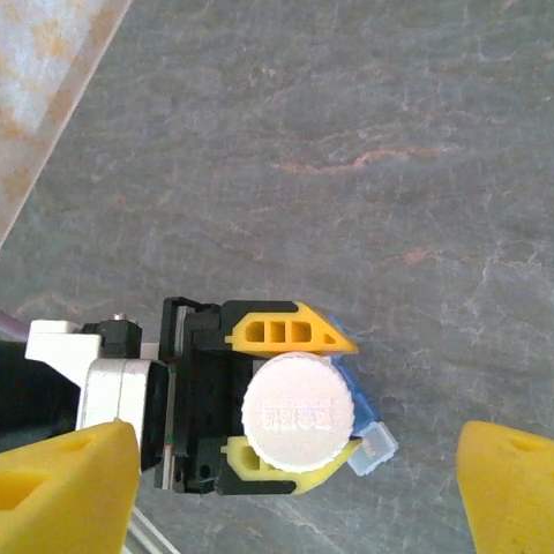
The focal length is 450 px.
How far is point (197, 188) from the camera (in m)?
0.524
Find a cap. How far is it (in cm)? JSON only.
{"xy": [298, 411], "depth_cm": 16.2}
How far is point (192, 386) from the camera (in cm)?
22.7
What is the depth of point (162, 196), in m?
0.543
